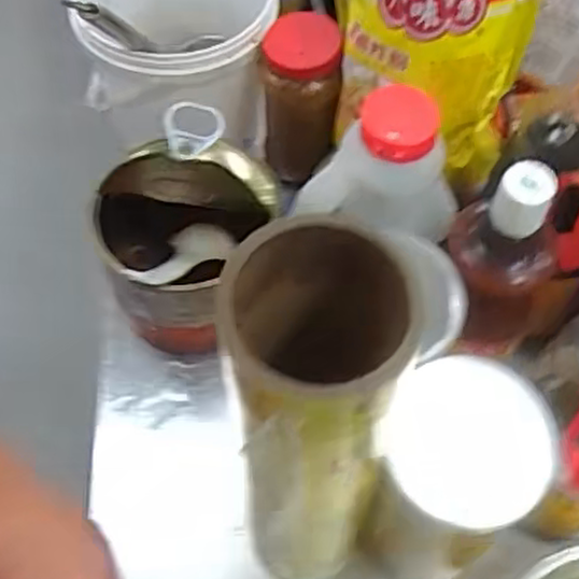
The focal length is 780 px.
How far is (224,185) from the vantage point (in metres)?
0.60

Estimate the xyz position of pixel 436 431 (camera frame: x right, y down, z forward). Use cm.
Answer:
(8.9, 8.3, 48.7)

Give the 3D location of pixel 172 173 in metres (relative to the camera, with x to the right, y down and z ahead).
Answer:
(-0.090, -0.091, 0.602)

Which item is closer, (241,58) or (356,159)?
(356,159)

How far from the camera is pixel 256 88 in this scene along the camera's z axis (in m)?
0.74

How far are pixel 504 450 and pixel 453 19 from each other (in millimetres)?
310

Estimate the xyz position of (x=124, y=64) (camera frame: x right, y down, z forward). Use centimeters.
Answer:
(-14.5, -19.9, 67.3)

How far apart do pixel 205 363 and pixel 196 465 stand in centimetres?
8.7

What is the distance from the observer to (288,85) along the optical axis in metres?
0.69

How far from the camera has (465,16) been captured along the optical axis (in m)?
0.57

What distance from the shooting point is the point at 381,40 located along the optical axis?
0.60 meters

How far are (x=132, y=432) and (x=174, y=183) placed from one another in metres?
0.22

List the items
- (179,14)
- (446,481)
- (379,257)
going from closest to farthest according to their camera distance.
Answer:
(379,257), (446,481), (179,14)

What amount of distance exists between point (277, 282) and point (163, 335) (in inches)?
13.46

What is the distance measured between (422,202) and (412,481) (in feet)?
0.64

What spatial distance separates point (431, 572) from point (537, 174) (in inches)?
13.13

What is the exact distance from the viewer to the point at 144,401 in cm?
69.8

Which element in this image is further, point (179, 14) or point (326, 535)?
point (179, 14)

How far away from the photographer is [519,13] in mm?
591

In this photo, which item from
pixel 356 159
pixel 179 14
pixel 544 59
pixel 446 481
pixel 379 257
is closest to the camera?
pixel 379 257

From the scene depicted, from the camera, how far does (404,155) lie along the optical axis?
535mm

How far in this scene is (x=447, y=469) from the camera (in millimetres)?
475

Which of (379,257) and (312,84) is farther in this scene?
(312,84)
